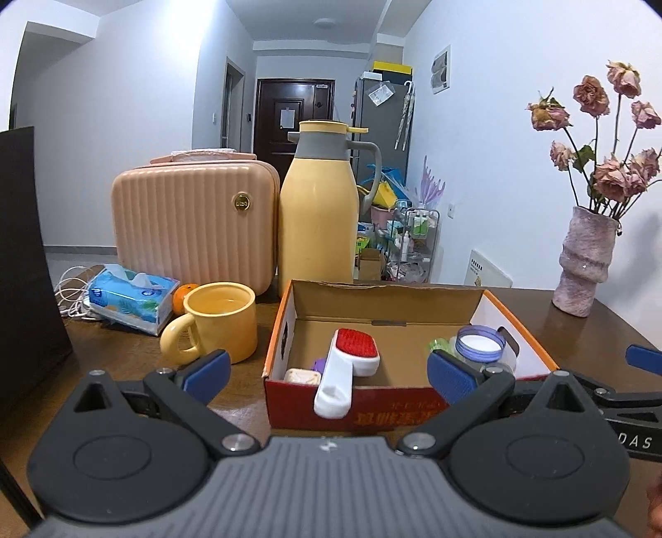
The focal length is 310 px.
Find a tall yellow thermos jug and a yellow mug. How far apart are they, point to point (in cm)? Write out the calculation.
Tall yellow thermos jug: at (318, 219), depth: about 48.5 cm
Yellow mug: at (219, 318), depth: about 34.8 cm
Difference across the image: about 17.9 cm
Depth difference = 48.5 - 34.8 = 13.7 cm
Distance = sqrt(difference across the image^2 + depth difference^2) = sqrt(17.9^2 + 13.7^2) = 22.5 cm
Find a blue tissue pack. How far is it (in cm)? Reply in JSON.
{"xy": [129, 297], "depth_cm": 38.8}
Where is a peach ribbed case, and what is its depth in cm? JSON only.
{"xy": [180, 224], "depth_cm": 46.7}
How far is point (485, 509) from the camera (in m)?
0.037
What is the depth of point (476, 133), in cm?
146.8
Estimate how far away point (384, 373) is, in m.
0.386
